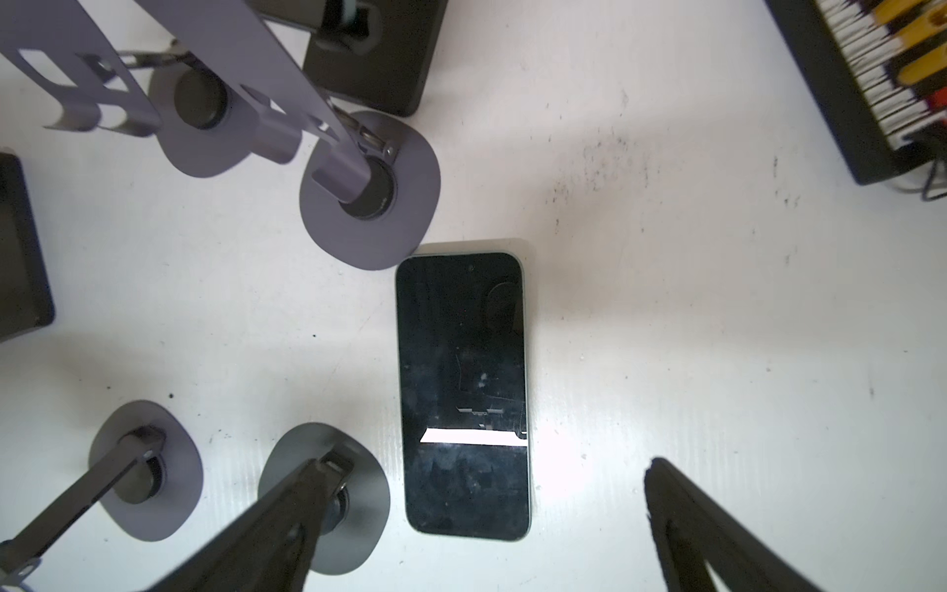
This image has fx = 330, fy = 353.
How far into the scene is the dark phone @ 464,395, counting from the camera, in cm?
19.0 centimetres
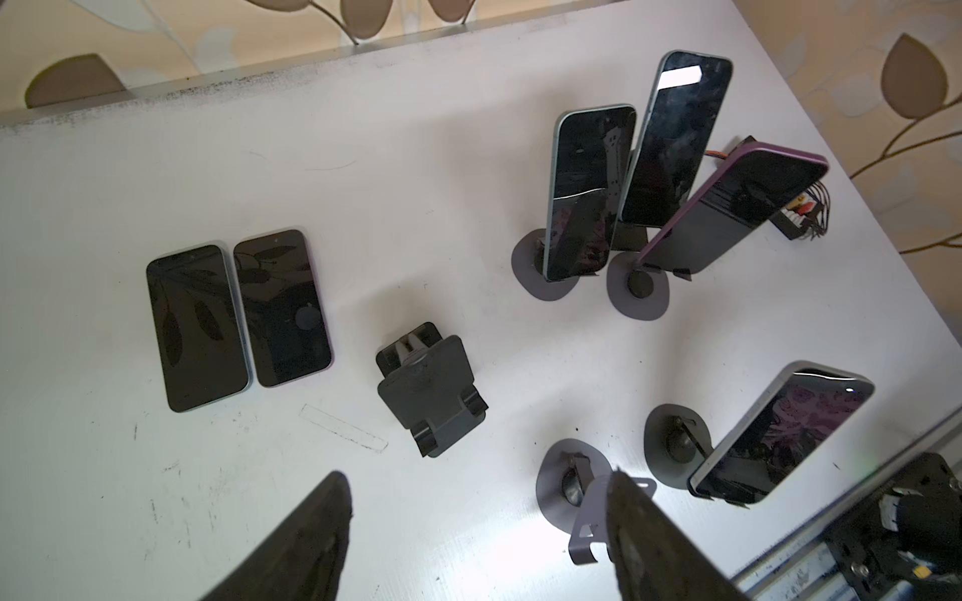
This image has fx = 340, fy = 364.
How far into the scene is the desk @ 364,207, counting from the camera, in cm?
39.2 centimetres
